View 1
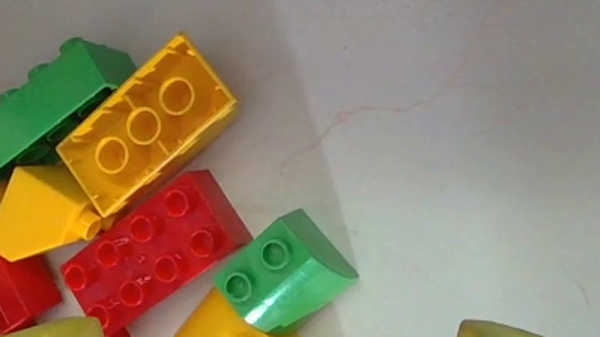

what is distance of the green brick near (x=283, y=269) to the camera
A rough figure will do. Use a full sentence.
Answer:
The distance from the camera to the green brick near (x=283, y=269) comes out to 183mm.
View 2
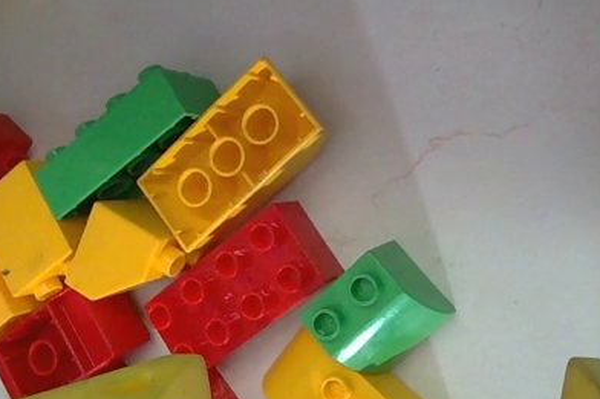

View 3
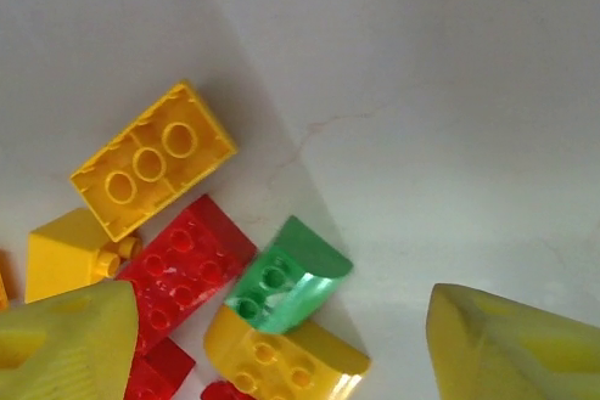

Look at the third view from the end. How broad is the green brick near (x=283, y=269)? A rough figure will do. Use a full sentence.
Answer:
The span of the green brick near (x=283, y=269) from edge to edge is 38mm.
